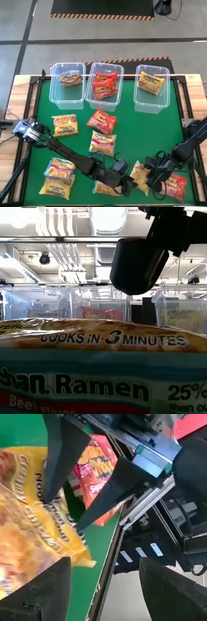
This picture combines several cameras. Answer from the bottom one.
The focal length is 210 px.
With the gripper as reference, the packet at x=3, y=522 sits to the left.
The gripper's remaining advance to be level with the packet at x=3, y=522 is 0.041m.
